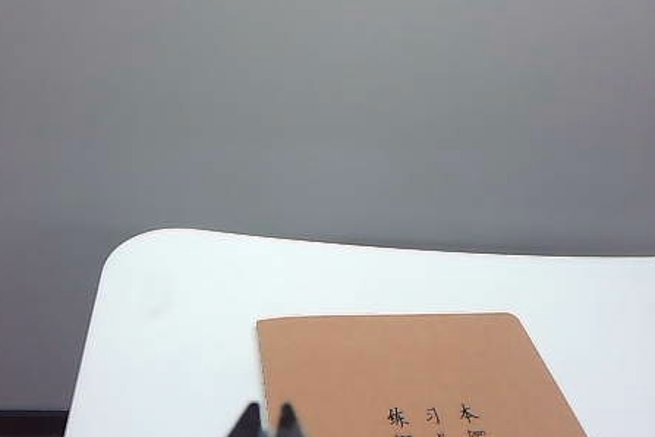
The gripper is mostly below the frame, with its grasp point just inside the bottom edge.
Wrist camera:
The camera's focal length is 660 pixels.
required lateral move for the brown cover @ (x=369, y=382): Right
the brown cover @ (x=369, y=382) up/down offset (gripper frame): Down: 22.5 cm
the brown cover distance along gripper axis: 21.8 cm
